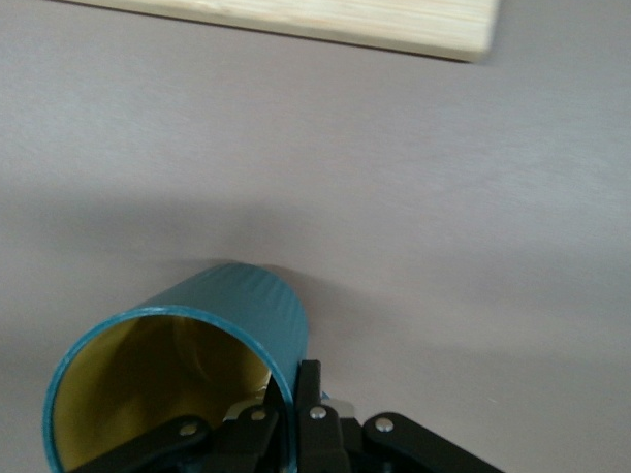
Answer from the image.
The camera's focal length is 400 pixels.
- Need depth of pixel (340, 75) from the camera.
- 21.1 cm
- Which of these two is further from the camera: pixel (373, 213), pixel (272, 327)?
- pixel (373, 213)
- Find the distance between pixel (430, 106) and the camera.
- 21.2 cm
